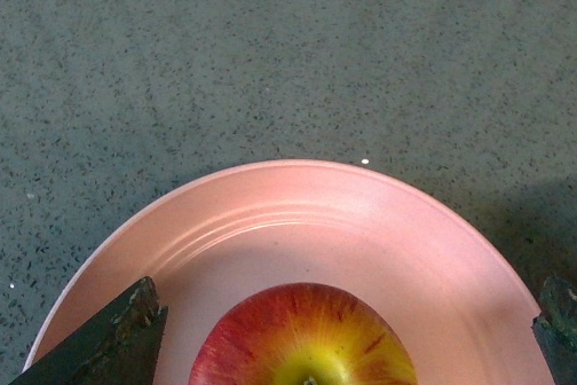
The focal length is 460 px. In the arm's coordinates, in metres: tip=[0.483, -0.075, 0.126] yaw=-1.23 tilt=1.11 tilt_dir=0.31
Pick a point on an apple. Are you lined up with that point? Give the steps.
Apple: pixel (303, 380)
Going straight down, the gripper lands at: (320, 327)
Offset right in the picture: about -0.005 m
Offset up in the picture: about -0.014 m
Picture right, in the arm's axes = (cos(yaw), sin(yaw)) = (cos(-1.23), sin(-1.23)) = (0.334, -0.942)
Picture up, in the arm's axes = (-sin(yaw), cos(yaw)) = (0.942, 0.334)
Move = offset right * picture right + offset up * picture up = -0.005 * (0.334, -0.942) + (-0.014) * (0.942, 0.334) = (-0.015, 0.000) m
New position = tip + move = (0.483, -0.075) + (-0.015, 0.000) = (0.468, -0.075) m
Distance to move = sqrt((-0.015)^2 + 0.000^2) = 0.015 m
Lined up (within 0.02 m)? 0.015 < 0.02, so yes
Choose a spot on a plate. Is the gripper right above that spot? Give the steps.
Plate: pixel (416, 238)
Going straight down, the gripper lands at: (320, 327)
Offset right in the picture: about 0.050 m
Offset up in the picture: about 0.057 m
Picture right, in the arm's axes = (cos(yaw), sin(yaw)) = (cos(-1.23), sin(-1.23)) = (0.334, -0.942)
Picture up, in the arm's axes = (-sin(yaw), cos(yaw)) = (0.942, 0.334)
Move = offset right * picture right + offset up * picture up = 0.050 * (0.334, -0.942) + 0.057 * (0.942, 0.334) = (0.070, -0.028) m
New position = tip + move = (0.483, -0.075) + (0.070, -0.028) = (0.553, -0.103) m
Distance to move = sqrt(0.070^2 + (-0.028)^2) = 0.075 m
Lined up (within 0.02 m)? 0.075 >= 0.02, so no
